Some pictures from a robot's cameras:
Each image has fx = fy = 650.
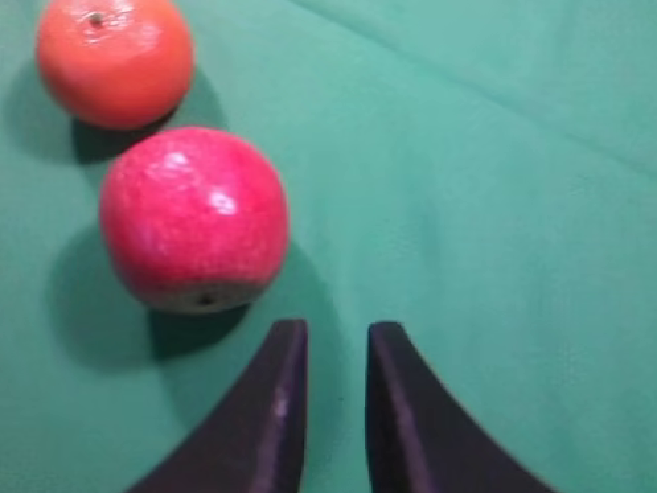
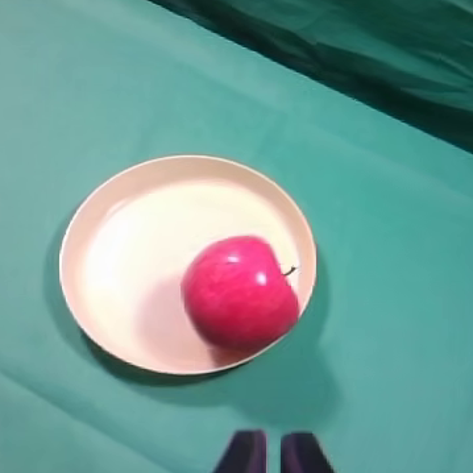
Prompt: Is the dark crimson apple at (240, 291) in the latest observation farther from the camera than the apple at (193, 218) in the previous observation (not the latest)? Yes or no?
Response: yes

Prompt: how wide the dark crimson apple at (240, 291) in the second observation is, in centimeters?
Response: 7

